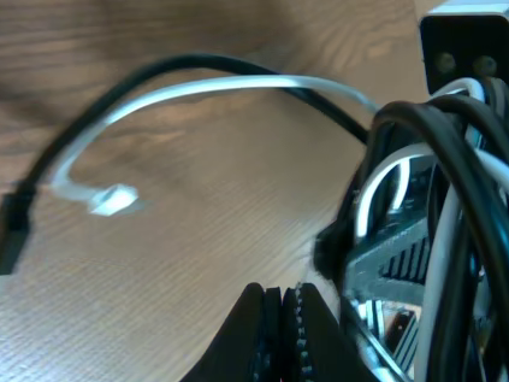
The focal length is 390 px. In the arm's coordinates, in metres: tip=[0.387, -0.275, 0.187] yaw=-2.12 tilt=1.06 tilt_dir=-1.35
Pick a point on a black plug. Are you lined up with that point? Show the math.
Black plug: pixel (5, 237)
Spot straight below the gripper: (3, 268)
Error right in the image ≈ -0.002 m
Error up in the image ≈ 0.016 m
Image right, in the arm's axes = (cos(yaw), sin(yaw)) = (cos(-2.12), sin(-2.12)) = (-0.522, -0.853)
Image up, in the arm's axes = (-sin(yaw), cos(yaw)) = (0.853, -0.522)
Move = error right · image right + error up · image up = -0.002 · (-0.522, -0.853) + 0.016 · (0.853, -0.522) = (0.015, -0.007) m
Goal = tip + move = (0.387, -0.275) + (0.015, -0.007) = (0.402, -0.282) m
Distance to move = √(0.015² + (-0.007)²) = 0.017 m
Lined up (within 0.02 m)? 0.017 < 0.02, so yes
